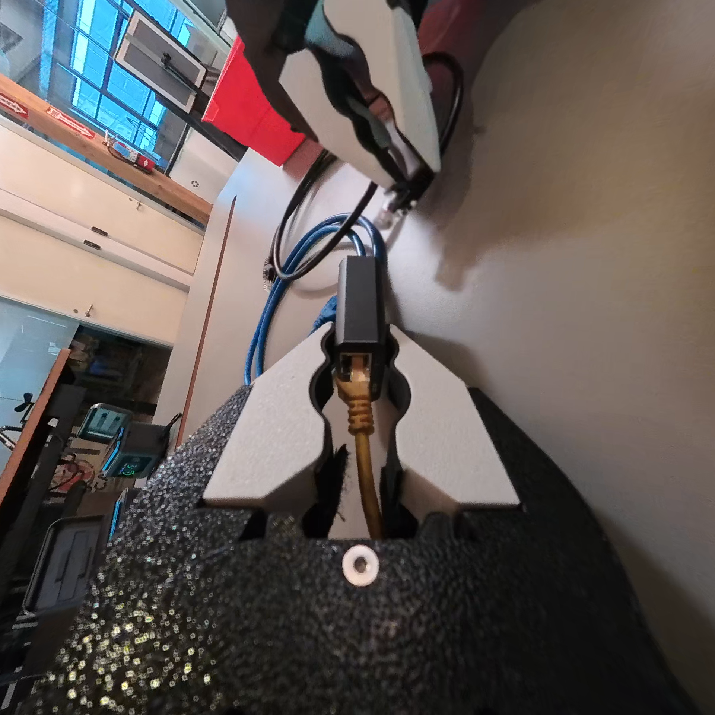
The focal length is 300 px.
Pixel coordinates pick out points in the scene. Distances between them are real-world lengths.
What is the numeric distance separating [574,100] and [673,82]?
3.5 cm

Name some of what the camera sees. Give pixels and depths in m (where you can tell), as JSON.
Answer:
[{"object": "small black switch", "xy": [359, 294], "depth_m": 0.129}, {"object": "yellow cord", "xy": [358, 402]}, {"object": "red bin", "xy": [251, 104], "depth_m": 0.350}]

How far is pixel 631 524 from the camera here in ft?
0.266

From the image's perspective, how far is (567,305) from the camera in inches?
4.30

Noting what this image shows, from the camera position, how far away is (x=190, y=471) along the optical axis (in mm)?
68

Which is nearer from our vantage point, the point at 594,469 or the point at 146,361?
the point at 594,469

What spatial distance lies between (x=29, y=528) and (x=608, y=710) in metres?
1.684

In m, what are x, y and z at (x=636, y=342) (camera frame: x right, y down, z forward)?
(0.086, -0.005, 0.092)

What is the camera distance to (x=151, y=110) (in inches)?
164.10

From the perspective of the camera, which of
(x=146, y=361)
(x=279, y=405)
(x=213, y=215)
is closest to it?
(x=279, y=405)

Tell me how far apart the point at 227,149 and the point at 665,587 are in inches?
92.01

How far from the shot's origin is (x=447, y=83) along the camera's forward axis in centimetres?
20.4

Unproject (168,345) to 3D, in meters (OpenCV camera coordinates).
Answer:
(-2.367, -0.152, 3.756)

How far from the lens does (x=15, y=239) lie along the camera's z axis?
3128 millimetres

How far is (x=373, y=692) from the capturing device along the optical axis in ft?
0.124

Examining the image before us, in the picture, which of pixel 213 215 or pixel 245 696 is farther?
pixel 213 215

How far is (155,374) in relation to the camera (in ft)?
12.039

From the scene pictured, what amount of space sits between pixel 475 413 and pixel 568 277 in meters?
0.070
